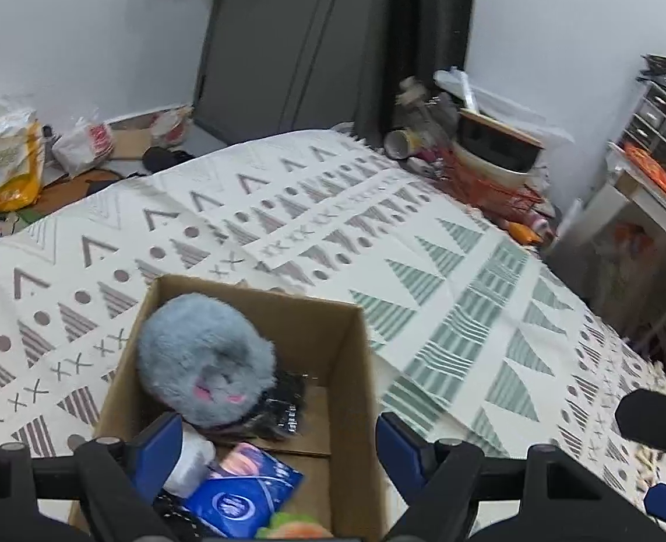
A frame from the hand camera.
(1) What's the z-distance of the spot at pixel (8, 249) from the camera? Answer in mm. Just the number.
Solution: 355
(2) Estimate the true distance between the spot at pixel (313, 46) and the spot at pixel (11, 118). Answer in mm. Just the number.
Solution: 933
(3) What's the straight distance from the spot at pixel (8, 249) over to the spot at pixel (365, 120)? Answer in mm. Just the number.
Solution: 692
